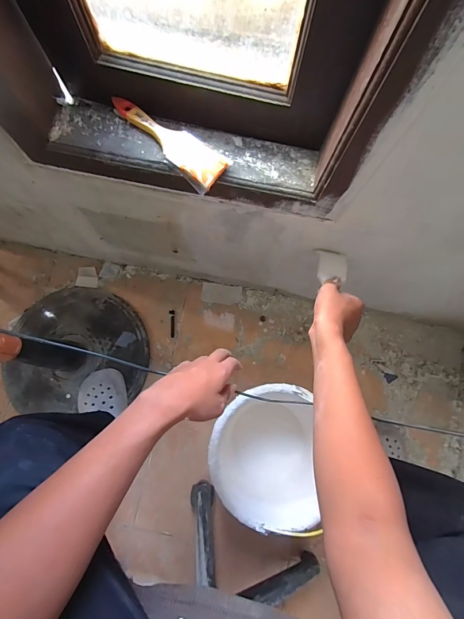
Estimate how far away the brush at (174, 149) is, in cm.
45.7
